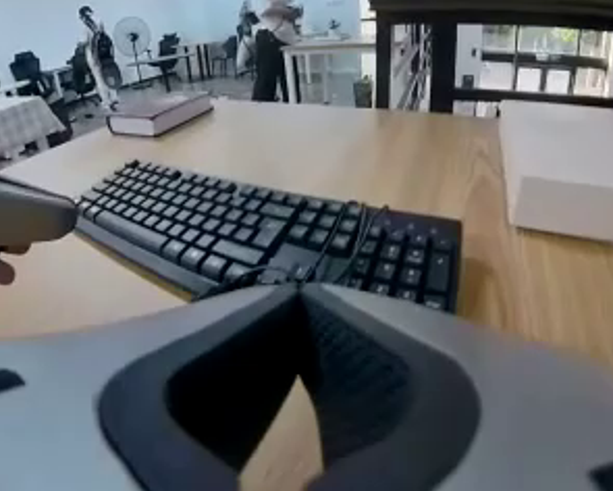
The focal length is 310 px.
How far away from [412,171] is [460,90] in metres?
0.406

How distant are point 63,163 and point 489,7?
0.946 meters

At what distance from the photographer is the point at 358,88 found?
9.459 ft

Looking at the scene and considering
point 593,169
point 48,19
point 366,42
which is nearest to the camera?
point 593,169

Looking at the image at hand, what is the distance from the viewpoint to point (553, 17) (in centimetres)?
43.6

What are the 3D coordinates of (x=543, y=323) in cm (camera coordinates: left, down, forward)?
(-17.1, 6.9, 21.0)

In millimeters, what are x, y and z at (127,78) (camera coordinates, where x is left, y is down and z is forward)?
(3512, -2969, 4864)

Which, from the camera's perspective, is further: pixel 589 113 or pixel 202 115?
pixel 202 115

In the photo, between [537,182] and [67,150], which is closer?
[537,182]

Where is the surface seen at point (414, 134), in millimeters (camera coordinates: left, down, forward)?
(-192, -185, 504)

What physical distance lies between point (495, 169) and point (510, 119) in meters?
0.083

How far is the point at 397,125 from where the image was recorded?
1.785 feet

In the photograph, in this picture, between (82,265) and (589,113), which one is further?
(589,113)

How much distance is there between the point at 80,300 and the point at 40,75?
18.698ft

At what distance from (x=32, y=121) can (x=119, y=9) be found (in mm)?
5117

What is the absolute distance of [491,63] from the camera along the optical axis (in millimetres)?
6074

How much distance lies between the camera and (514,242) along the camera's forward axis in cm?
27.8

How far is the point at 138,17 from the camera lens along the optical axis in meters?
4.565

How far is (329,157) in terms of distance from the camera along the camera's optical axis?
46.0 centimetres

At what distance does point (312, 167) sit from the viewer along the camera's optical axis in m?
0.437

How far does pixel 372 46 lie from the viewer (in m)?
1.901

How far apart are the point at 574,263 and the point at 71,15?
6.595 metres

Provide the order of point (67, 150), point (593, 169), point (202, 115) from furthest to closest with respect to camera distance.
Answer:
point (202, 115)
point (67, 150)
point (593, 169)
